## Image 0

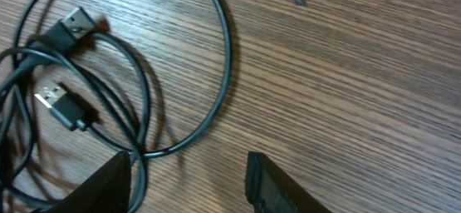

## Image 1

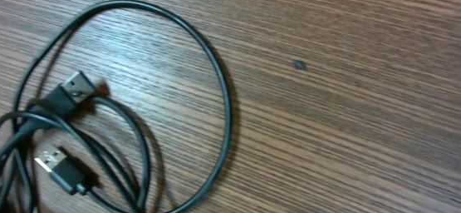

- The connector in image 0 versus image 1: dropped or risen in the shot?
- Risen
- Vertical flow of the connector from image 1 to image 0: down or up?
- Up
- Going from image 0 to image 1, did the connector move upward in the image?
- No
